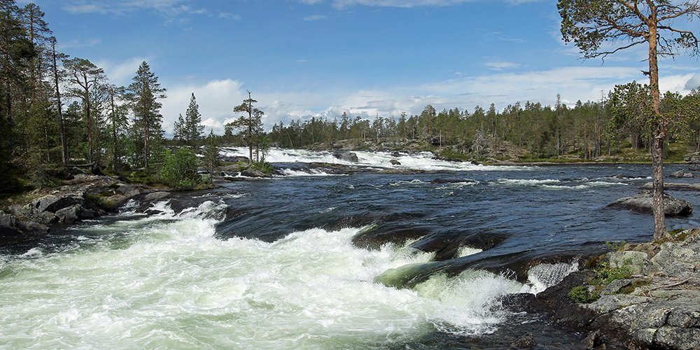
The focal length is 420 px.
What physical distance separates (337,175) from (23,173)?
37559mm

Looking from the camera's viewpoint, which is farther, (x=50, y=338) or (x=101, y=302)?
(x=101, y=302)

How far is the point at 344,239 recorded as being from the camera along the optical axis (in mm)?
19344

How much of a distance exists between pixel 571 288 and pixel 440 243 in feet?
19.1

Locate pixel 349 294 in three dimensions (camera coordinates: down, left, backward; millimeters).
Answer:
(3651, 11, -12836)

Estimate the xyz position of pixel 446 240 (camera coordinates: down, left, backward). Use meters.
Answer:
(2.58, -3.82, -16.55)

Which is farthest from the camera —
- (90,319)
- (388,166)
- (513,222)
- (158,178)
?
(388,166)

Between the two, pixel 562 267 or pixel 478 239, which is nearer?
pixel 562 267

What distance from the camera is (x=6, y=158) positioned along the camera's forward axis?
3019 cm

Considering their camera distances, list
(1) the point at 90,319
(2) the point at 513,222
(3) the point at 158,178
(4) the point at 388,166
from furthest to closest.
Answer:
(4) the point at 388,166 > (3) the point at 158,178 > (2) the point at 513,222 > (1) the point at 90,319

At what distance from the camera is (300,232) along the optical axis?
21062mm

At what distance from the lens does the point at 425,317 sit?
1102 centimetres

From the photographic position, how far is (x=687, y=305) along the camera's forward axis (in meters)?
8.24

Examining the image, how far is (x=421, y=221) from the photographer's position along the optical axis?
68.3ft

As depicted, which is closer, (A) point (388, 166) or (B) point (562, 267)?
(B) point (562, 267)

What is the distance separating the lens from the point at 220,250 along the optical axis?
19.3 m

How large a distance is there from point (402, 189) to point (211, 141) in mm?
21253

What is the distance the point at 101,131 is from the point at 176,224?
37.8 m

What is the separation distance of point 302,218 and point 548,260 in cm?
1443

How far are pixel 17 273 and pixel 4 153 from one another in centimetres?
1954

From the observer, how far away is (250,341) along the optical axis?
32.8 feet

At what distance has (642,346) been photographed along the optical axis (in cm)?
834

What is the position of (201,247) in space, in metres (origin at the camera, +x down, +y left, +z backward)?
(3.47, 7.12, -20.08)
